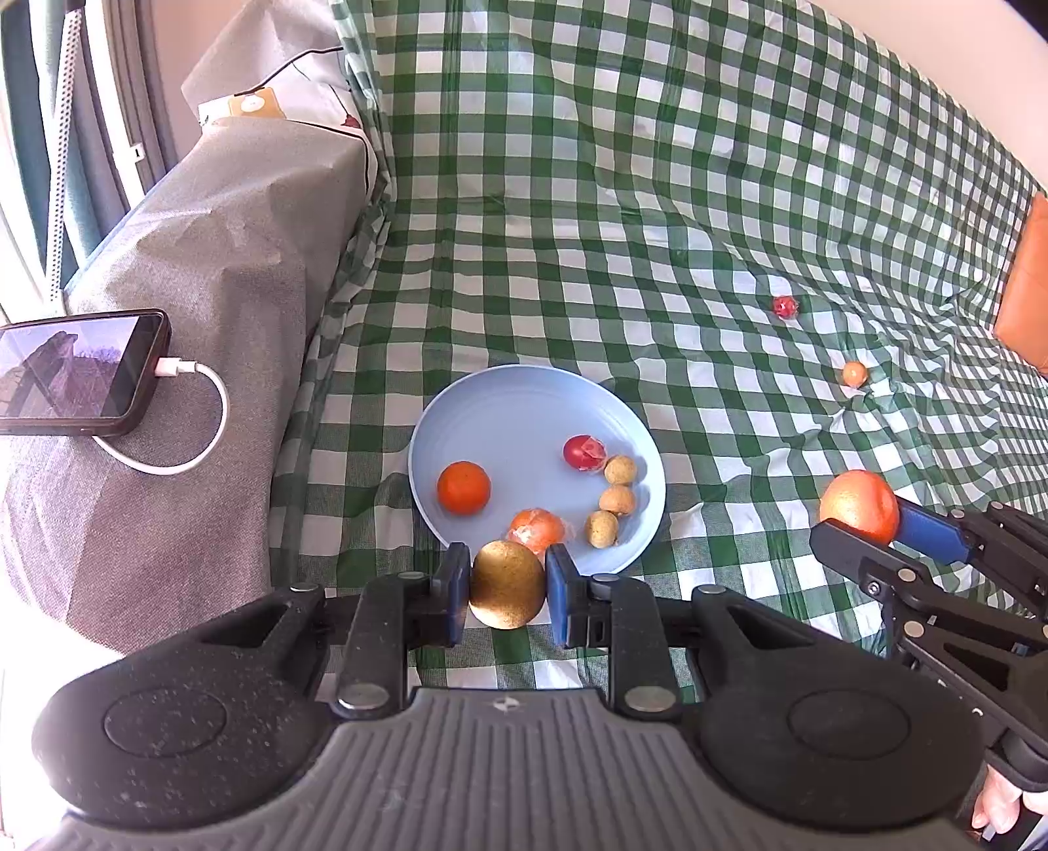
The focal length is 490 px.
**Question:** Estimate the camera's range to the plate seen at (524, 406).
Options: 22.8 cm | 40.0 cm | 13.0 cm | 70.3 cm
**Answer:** 40.0 cm

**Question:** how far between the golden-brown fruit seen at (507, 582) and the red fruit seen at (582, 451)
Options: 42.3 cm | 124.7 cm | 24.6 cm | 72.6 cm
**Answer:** 24.6 cm

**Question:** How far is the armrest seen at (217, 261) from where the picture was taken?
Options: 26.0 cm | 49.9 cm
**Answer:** 26.0 cm

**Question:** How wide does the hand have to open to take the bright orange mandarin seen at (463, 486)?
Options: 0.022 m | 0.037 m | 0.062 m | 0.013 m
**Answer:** 0.037 m

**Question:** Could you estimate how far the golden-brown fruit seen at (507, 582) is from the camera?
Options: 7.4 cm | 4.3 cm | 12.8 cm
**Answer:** 12.8 cm

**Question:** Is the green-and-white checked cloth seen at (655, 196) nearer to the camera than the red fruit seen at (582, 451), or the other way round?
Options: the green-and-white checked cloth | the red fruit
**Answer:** the red fruit

